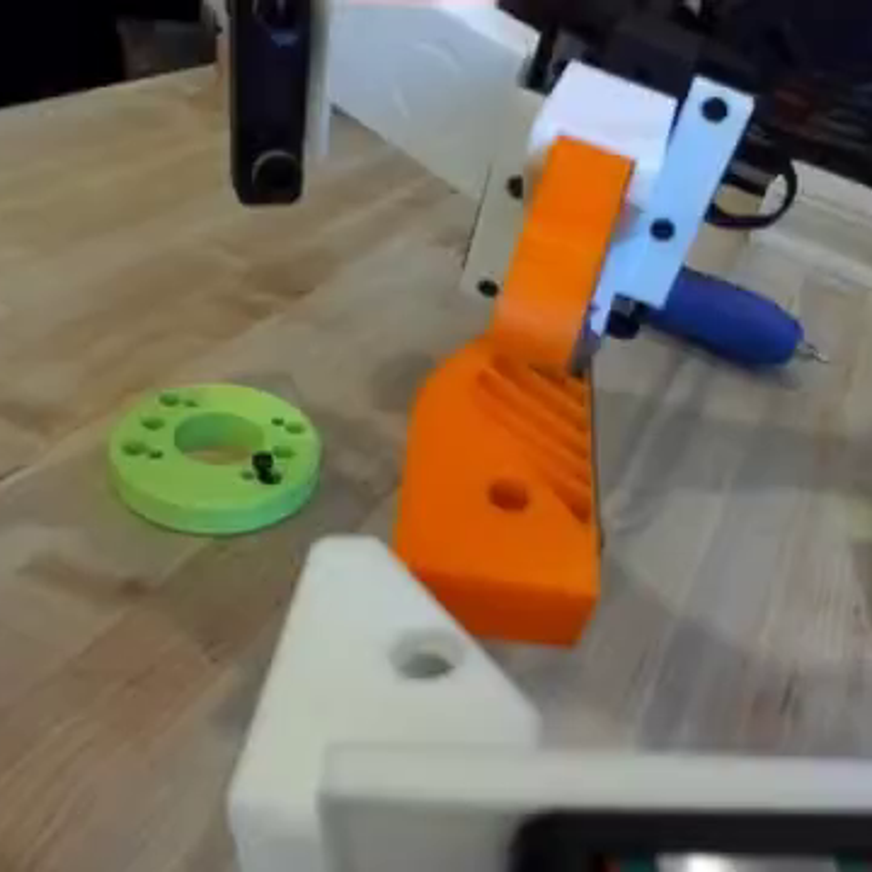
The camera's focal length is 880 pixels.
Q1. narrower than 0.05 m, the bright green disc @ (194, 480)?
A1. No.

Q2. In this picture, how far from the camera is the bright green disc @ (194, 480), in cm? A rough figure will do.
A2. Approximately 38 cm.

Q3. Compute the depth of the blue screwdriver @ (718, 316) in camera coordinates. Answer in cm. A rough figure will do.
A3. Approximately 60 cm.

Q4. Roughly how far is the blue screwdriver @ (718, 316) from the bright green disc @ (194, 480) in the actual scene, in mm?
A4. Approximately 361 mm.

